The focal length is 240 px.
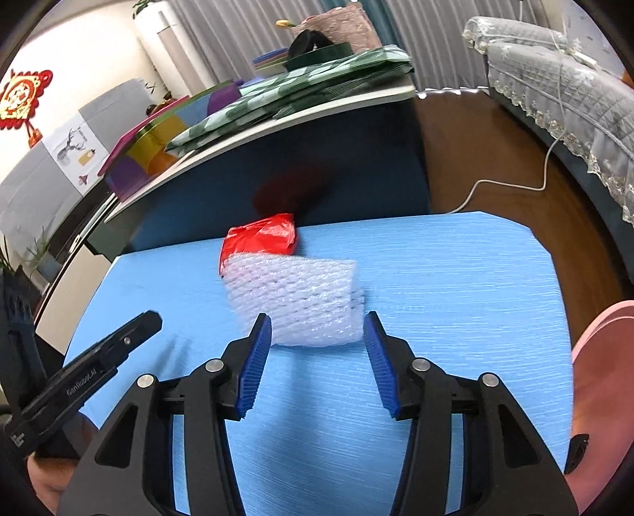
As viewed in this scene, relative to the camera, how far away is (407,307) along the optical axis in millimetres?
139

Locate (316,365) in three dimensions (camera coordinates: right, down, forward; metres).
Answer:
(0.000, 0.063, 0.137)

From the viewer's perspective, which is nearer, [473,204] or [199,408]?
[199,408]

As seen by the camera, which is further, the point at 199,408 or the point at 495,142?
the point at 495,142

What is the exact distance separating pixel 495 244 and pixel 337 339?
0.418 ft

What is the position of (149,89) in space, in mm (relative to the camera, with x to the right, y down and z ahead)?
(-1271, -1306, 1170)

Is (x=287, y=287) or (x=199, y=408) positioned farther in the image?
(x=287, y=287)

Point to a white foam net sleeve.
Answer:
[295, 302]

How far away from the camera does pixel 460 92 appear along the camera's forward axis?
1252 mm

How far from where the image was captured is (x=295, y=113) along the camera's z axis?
157 mm

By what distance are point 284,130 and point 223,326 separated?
6.29 inches

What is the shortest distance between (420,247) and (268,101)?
16.0 centimetres

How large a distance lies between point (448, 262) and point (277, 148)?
0.148 metres

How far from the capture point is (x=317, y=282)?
5.18 inches

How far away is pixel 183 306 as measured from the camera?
224mm

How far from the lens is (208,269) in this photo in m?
0.248

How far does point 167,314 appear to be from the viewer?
8.95 inches

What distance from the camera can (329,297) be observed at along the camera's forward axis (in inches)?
5.01
